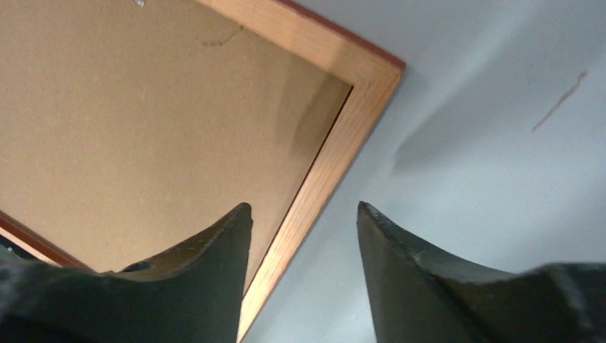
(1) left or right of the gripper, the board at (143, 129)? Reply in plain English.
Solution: Measured against the claw, the board at (143, 129) lies left.
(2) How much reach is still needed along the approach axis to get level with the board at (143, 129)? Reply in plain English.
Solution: The axial distance from the jaws to the board at (143, 129) is 2.4 inches.
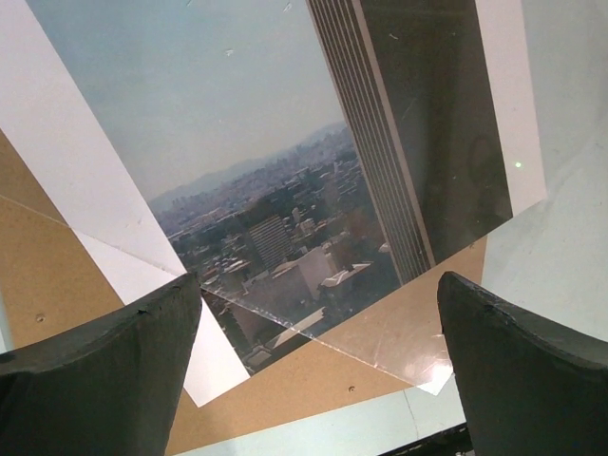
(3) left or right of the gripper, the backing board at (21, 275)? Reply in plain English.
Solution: Measured against the claw, the backing board at (21, 275) lies left.
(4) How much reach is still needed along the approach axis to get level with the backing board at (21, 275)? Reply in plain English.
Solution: The axial distance from the jaws to the backing board at (21, 275) is 1.1 inches.
